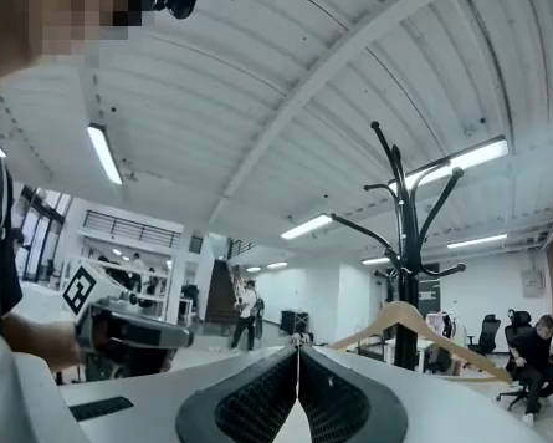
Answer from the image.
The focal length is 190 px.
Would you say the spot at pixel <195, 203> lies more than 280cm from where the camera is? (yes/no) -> yes
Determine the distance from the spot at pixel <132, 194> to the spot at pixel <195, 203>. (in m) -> 1.436m
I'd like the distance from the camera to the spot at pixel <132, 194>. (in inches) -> 140.7in
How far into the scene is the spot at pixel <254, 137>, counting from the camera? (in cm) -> 208.3cm
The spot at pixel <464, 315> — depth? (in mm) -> 3064mm
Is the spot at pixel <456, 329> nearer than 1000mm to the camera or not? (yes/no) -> no
